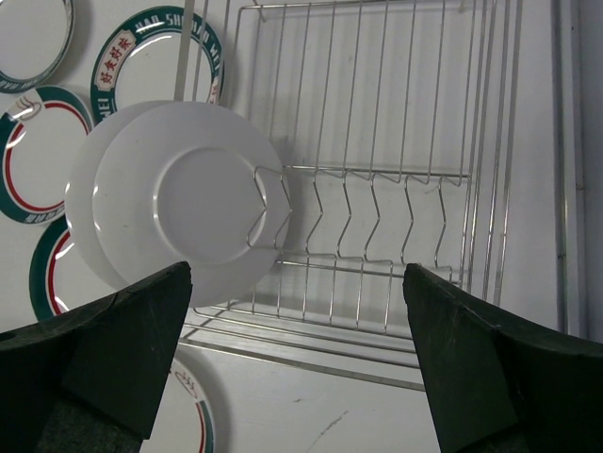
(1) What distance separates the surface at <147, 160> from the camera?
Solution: approx. 11.9 inches
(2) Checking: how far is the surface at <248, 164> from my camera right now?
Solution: approx. 14.0 inches
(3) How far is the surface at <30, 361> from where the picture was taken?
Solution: approx. 2.6 inches
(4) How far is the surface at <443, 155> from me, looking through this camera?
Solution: approx. 15.5 inches
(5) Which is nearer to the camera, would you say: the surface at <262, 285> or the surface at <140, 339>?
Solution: the surface at <140, 339>
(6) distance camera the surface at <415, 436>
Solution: approx. 15.5 inches
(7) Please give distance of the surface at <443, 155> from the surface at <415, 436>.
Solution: approx. 11.9 inches
